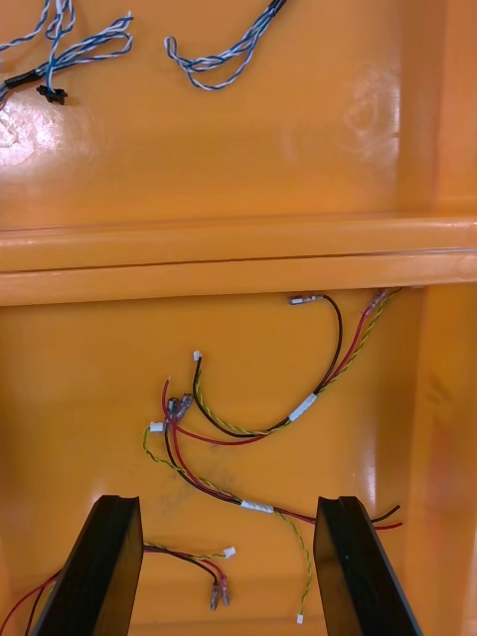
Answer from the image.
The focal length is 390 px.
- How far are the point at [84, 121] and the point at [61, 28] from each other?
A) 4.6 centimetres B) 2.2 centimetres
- A
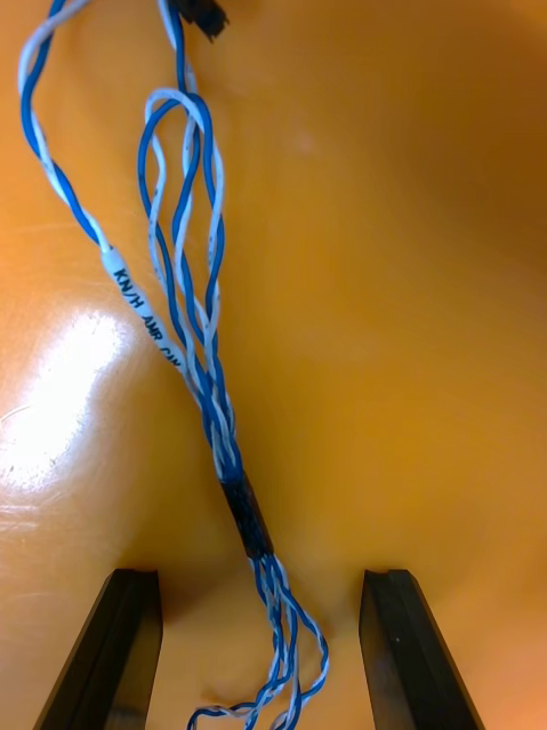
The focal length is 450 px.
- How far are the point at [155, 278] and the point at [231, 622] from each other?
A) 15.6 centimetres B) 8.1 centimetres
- B
